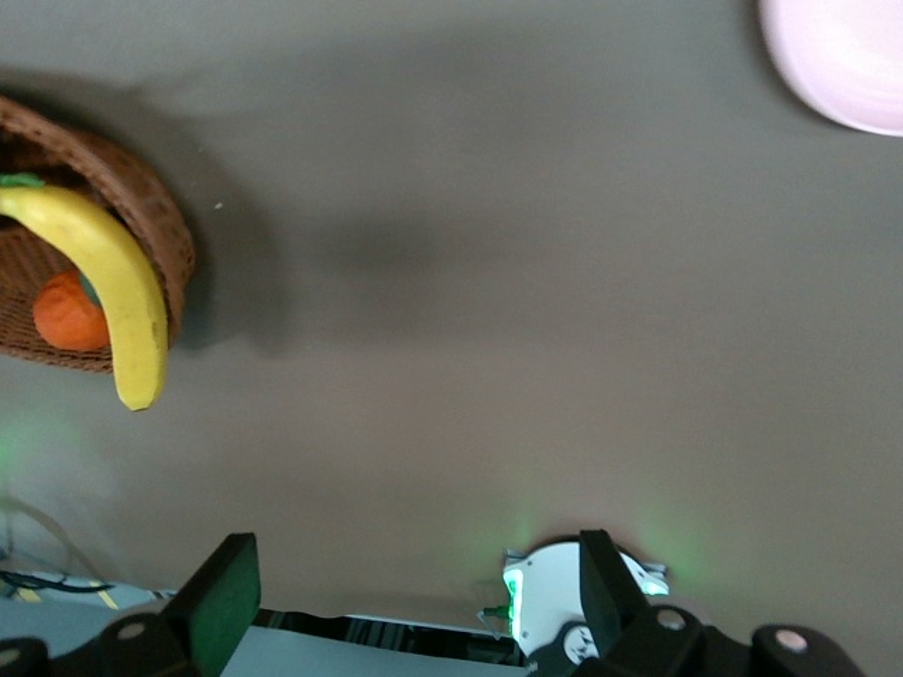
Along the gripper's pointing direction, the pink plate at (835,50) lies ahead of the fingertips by 16.2 centimeters.
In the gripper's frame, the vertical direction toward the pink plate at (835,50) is up.
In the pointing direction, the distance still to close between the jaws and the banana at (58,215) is 21.2 centimeters.
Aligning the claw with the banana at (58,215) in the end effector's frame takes 25.0 centimeters left and 12.0 centimeters up.
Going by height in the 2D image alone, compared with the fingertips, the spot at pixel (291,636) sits lower.
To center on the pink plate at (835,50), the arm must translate right.
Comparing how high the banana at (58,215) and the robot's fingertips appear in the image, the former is higher.
